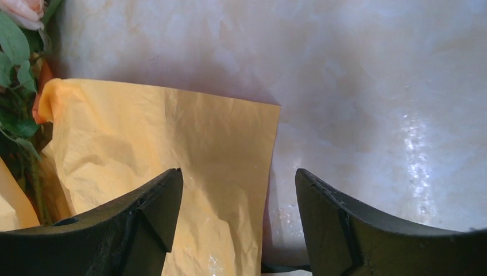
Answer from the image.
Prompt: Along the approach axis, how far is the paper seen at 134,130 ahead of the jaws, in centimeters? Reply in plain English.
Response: Along where the gripper points, the separation between its tips and the paper seen at 134,130 is 4.8cm.

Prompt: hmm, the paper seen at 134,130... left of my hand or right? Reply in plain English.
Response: With respect to the fingers, the paper seen at 134,130 is located on the left.

